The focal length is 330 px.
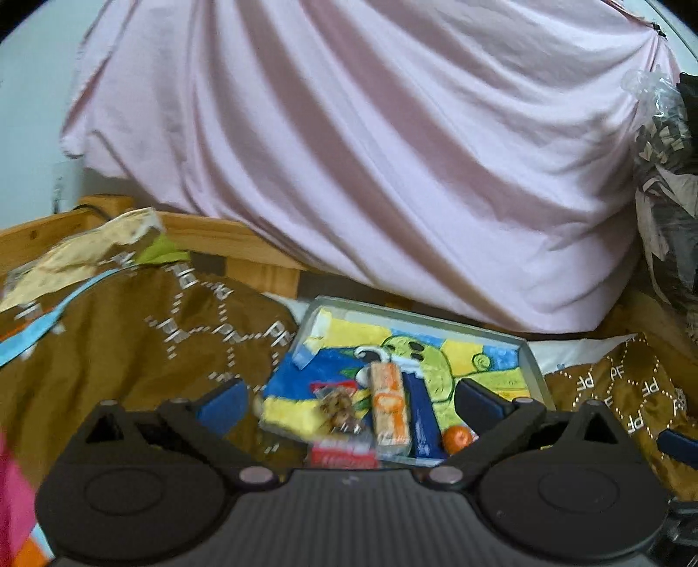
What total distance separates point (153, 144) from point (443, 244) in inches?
19.20

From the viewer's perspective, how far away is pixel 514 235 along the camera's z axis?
0.505 meters

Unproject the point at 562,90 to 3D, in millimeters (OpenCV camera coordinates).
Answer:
(409, -413, 425)

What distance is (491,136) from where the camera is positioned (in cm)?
45.0

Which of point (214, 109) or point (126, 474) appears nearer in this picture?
point (126, 474)

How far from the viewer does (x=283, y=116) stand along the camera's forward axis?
1.323 feet

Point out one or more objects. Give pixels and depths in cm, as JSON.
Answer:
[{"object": "small orange", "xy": [458, 438], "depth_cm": 30.5}, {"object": "nut packet", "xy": [338, 412], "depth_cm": 31.9}, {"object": "orange-printed bar", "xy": [388, 405], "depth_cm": 33.6}, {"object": "shallow grey tray", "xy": [530, 366], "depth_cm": 43.8}, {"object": "dark blue pack", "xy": [420, 414], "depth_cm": 35.2}]

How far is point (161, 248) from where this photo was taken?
339 mm

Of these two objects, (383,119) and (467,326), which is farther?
(467,326)

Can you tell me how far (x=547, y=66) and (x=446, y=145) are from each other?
303mm

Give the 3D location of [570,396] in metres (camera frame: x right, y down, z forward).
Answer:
(0.318, 0.136, 0.376)

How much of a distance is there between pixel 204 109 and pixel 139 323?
0.358m

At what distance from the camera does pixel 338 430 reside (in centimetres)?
30.1

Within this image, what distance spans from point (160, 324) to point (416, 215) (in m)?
0.352

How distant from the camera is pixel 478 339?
0.493 meters

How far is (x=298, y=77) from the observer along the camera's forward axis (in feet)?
1.191

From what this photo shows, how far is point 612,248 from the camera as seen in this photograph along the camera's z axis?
0.501 metres

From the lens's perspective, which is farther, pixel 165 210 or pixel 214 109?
pixel 165 210
